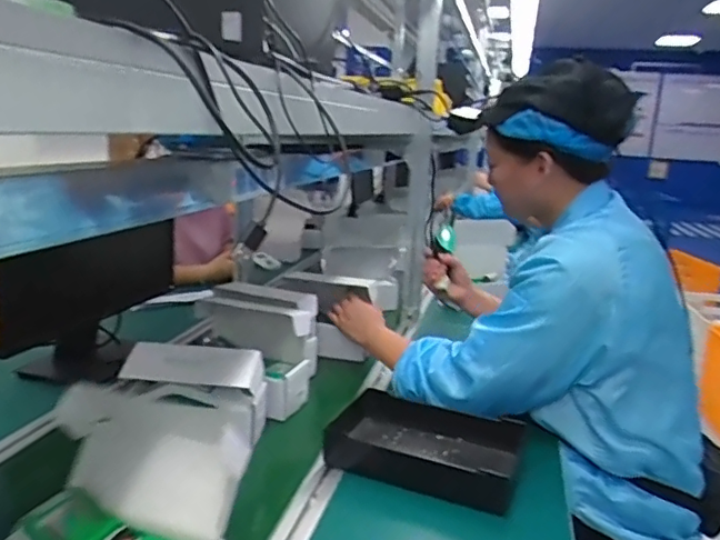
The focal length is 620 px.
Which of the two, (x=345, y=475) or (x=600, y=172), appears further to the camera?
(x=600, y=172)

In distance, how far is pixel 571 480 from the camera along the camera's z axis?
93.6 cm

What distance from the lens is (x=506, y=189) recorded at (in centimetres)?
100.1

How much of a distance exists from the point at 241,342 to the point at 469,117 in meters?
0.535

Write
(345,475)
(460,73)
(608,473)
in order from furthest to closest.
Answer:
(460,73) → (608,473) → (345,475)

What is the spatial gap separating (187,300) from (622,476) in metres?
1.007

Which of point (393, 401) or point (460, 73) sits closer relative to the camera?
point (393, 401)

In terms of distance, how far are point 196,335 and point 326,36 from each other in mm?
551

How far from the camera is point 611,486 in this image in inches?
36.22

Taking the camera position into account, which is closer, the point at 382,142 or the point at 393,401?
the point at 393,401

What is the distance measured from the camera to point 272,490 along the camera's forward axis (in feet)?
3.184

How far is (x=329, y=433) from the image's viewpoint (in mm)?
837

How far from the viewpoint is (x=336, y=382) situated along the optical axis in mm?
1228

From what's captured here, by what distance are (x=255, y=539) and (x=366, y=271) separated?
82.8cm

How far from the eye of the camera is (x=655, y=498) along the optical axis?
3.014 feet

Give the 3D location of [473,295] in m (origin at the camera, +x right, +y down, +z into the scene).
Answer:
(0.237, 0.052, 1.292)

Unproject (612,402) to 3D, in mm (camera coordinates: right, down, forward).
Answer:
(359, 189, 884)

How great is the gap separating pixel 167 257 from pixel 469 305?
0.634m

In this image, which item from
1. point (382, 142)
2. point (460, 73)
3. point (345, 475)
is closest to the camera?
point (345, 475)

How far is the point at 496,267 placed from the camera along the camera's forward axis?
1.744 meters

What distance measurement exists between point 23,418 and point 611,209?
1025mm

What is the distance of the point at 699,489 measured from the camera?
0.933 m

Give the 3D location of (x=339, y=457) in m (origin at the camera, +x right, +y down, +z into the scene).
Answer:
(-0.028, 0.252, 0.836)
